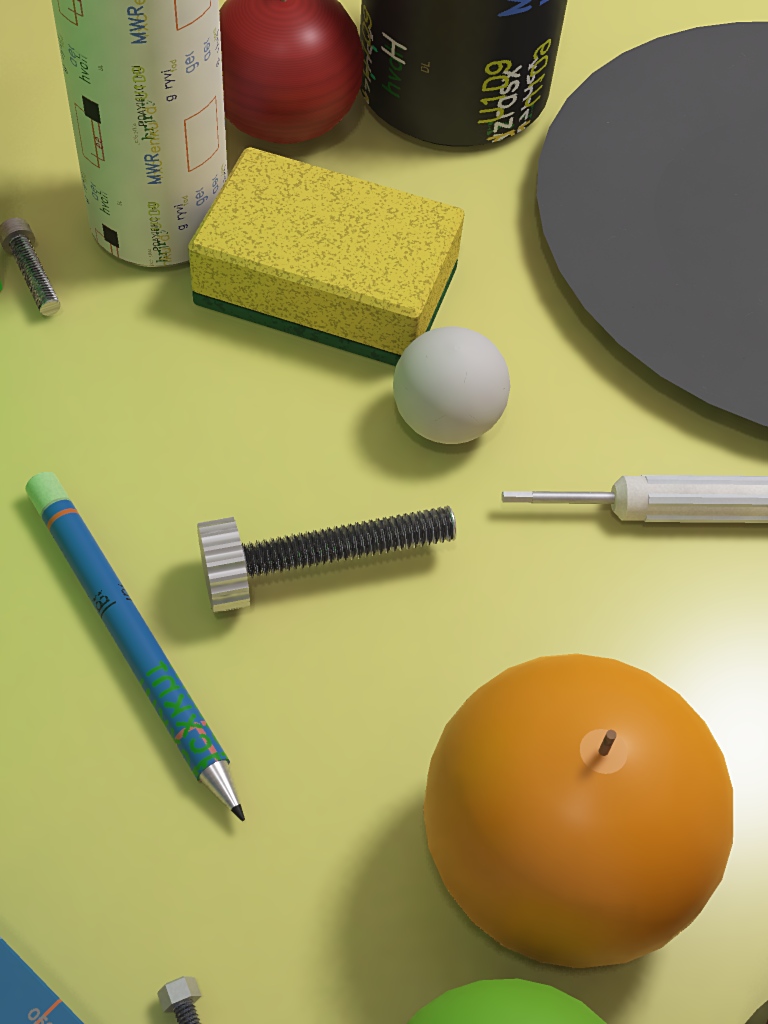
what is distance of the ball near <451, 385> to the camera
Approximately 18.0 inches
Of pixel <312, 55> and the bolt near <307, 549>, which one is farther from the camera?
Pixel <312, 55>
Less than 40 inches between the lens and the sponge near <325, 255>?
Yes
